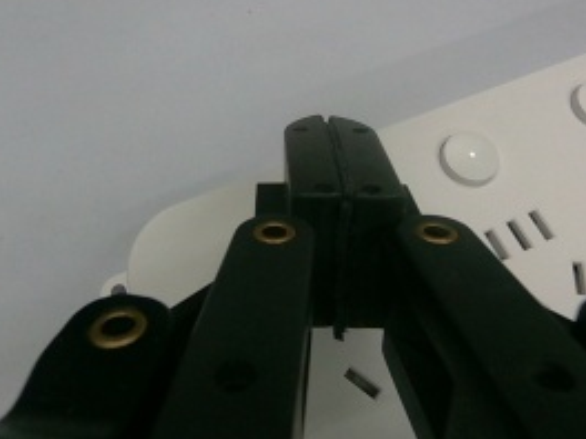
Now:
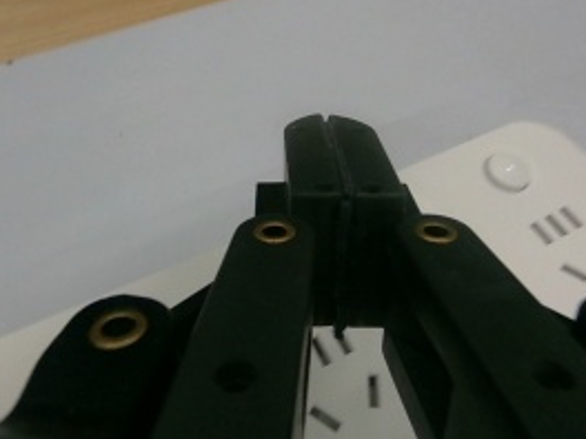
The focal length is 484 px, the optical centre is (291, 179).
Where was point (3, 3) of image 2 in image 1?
out of view
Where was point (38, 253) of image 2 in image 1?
[178, 131]
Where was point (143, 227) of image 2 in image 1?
[283, 109]
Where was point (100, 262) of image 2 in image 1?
[243, 142]
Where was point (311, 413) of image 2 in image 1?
hidden
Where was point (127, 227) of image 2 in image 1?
[267, 108]
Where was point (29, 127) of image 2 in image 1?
[151, 1]
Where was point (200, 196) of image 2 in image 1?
[340, 79]
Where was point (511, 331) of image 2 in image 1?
on the gripper
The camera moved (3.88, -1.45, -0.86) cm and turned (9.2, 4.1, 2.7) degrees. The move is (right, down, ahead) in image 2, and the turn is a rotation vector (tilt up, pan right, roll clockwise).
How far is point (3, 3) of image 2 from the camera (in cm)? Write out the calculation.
Match in image 1: out of view, so can't triangulate
Estimated depth ≈ 27.7 cm
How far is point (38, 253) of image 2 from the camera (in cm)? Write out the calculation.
Match in image 1: (178, 131)
Lens distortion: small
With the camera's turn undone = (178, 131) rotated by (-9.2, -4.1, -2.7) degrees = (141, 215)
Parallax in x = 141 - 38 = 103 px
Pixels from centre = 141 - 291 = -150 px
Depth = (focal length * move right - pixels from centre * move ahead) / parallax = (484 * 3.88 - (-150) * (-0.86)) / 103 = (1877.92 - 129) / 103 = 1748.92 / 103 = 17.0 cm
